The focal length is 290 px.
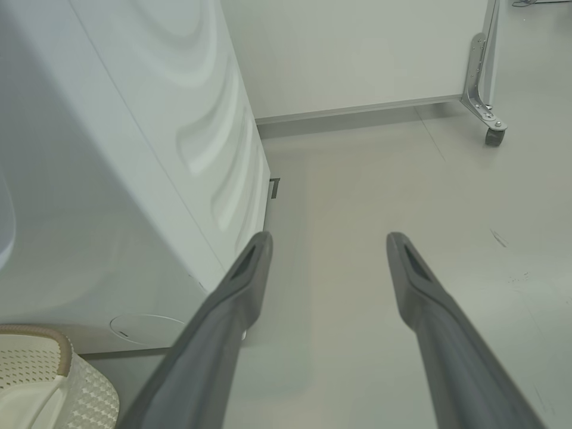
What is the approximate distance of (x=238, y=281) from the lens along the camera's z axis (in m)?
0.09

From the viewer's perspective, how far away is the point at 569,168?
627 millimetres

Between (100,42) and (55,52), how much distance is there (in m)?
0.05

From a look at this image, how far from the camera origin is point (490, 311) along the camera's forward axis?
425mm

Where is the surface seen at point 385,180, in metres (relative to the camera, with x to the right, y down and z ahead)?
(0.255, -0.087, 0.736)

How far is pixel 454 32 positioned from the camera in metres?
0.74

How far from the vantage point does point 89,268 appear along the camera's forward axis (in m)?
0.33

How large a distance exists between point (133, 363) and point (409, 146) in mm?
837

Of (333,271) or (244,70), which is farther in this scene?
(244,70)

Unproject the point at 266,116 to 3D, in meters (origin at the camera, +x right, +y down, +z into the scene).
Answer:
(-0.056, -0.294, 0.914)

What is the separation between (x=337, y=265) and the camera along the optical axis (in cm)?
56.7

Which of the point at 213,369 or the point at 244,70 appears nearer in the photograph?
the point at 213,369

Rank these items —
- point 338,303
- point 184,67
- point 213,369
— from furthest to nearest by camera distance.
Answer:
point 338,303, point 184,67, point 213,369

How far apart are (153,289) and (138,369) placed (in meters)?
0.23

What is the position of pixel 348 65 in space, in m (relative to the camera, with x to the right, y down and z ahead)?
(0.173, -0.406, 0.810)

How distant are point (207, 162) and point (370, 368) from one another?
38.2cm

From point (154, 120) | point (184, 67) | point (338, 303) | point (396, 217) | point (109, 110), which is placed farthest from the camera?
point (396, 217)

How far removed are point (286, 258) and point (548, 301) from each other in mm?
471

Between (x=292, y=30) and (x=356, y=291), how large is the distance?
666 millimetres

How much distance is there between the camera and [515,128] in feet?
2.61

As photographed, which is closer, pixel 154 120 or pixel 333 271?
pixel 154 120

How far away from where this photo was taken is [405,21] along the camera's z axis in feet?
2.41

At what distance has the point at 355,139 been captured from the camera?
0.93 meters
